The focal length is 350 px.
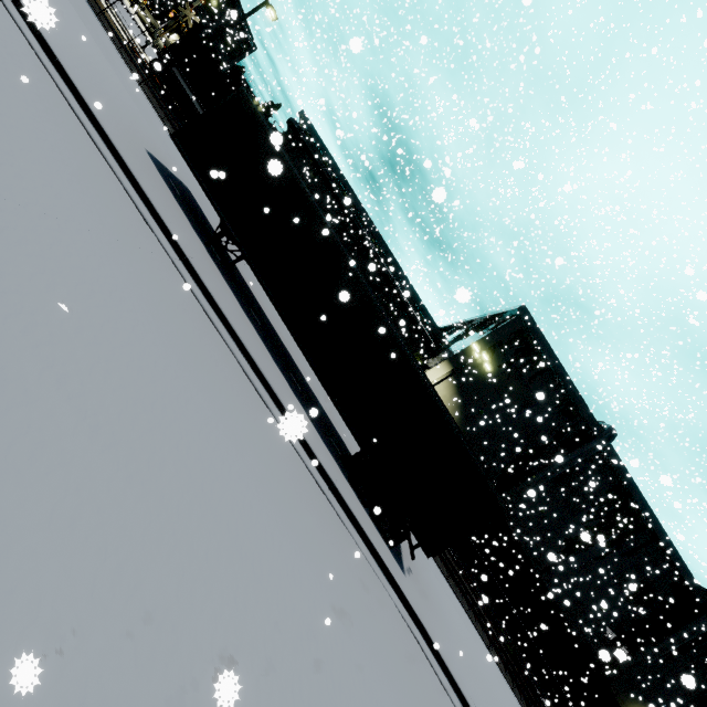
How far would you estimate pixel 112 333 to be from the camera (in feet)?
16.0

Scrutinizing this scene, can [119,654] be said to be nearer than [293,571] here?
Yes

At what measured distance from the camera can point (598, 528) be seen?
100 feet

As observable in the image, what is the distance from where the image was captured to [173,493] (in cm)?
421

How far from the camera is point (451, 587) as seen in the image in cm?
1761

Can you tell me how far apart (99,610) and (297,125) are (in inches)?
1785

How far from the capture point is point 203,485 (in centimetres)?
481

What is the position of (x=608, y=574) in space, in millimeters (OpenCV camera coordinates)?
(22015, 19149, 30562)

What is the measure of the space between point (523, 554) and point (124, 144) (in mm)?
37702

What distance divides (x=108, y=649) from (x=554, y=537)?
36.6 metres

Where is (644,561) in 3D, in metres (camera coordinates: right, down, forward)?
(25.06, 17.93, 30.44)

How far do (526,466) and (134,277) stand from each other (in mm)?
32101

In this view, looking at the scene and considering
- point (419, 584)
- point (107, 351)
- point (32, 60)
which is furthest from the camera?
point (419, 584)

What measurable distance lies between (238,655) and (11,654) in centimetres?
222

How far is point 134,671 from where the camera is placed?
275 centimetres

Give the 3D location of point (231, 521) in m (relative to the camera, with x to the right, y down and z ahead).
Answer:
(-1.69, 2.33, 4.90)

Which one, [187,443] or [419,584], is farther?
[419,584]

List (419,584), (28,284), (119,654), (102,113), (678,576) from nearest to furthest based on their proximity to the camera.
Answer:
(119,654), (28,284), (102,113), (419,584), (678,576)

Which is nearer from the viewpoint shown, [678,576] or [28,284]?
[28,284]

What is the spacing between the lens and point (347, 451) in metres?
13.1

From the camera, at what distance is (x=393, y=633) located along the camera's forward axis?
800 cm

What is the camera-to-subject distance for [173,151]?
53.6 ft

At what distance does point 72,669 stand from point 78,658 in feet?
0.23
